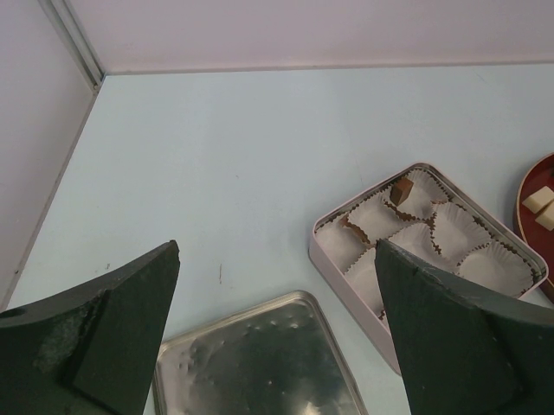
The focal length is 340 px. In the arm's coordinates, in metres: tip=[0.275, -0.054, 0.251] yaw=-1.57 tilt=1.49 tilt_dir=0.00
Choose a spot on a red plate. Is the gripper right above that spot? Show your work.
Red plate: at (535, 235)
Where the gripper would land: (284, 359)
Offset right in the image ≈ 0.309 m
Offset up in the image ≈ 0.136 m
Image right, in the arm's axes = (cos(yaw), sin(yaw)) = (cos(-1.57), sin(-1.57)) = (0.001, -1.000)
Image up, in the arm's axes = (-sin(yaw), cos(yaw)) = (1.000, 0.001)
Move = offset right × image right + offset up × image up = 0.309 × (0.001, -1.000) + 0.136 × (1.000, 0.001) = (0.136, -0.309) m
Goal = tip + move = (0.275, -0.054) + (0.136, -0.309) = (0.411, -0.363) m
Distance to move = √(0.136² + (-0.309)²) = 0.338 m
Lined up (within 0.02 m)? 0.338 ≥ 0.02, so no
